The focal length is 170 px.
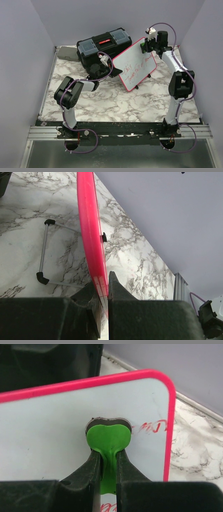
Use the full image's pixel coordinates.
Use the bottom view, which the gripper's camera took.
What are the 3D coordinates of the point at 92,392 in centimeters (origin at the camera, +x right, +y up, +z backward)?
(-1.4, 2.6, -12.3)

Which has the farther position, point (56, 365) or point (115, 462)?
point (56, 365)

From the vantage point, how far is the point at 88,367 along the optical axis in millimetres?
225

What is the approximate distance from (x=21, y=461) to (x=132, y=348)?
0.30 metres

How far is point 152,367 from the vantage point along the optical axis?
1.153 feet

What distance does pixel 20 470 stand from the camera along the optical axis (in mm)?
149

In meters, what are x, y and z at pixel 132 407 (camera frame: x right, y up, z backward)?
(0.016, 0.016, -0.131)

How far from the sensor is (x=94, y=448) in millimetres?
129

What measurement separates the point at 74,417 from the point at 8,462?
71 mm

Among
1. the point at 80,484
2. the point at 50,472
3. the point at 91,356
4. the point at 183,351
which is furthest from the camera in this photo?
the point at 183,351

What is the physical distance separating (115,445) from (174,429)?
24.9 cm

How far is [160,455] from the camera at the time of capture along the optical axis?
0.528 feet

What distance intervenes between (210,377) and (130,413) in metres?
0.24

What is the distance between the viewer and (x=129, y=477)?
85 mm

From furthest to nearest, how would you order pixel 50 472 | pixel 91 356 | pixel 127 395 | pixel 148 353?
pixel 148 353, pixel 91 356, pixel 50 472, pixel 127 395

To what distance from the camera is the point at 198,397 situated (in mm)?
350

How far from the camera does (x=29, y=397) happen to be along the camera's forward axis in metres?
0.12

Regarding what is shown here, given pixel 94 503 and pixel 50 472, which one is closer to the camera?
pixel 94 503

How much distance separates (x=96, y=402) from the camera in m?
0.13

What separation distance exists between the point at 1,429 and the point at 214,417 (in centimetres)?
37.9

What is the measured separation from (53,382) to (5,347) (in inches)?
1.93

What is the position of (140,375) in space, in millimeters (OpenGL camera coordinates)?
(21, 39, -120)
